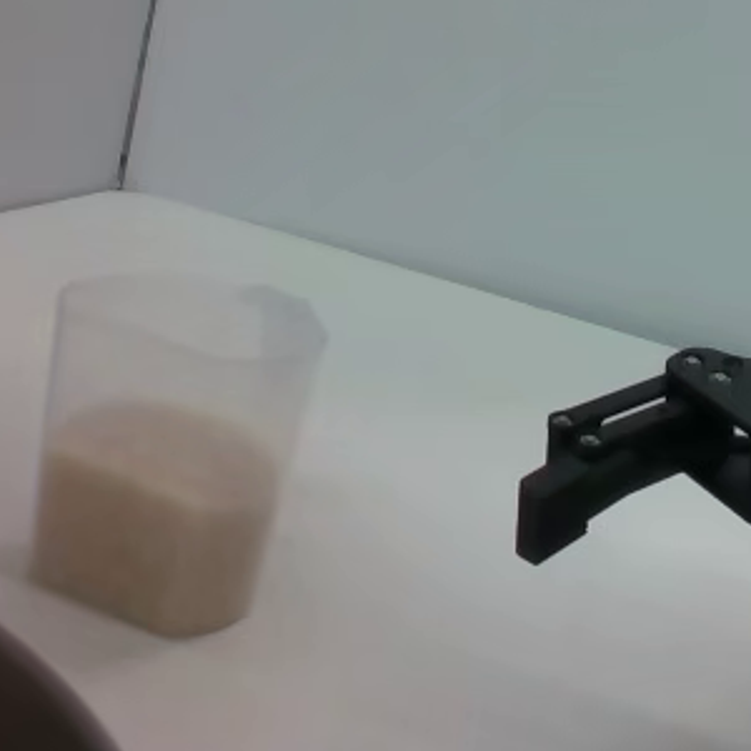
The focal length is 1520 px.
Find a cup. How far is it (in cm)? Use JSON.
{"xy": [166, 449], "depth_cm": 37.4}
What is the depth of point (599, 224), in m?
0.803
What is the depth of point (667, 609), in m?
0.477
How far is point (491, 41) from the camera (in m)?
0.807
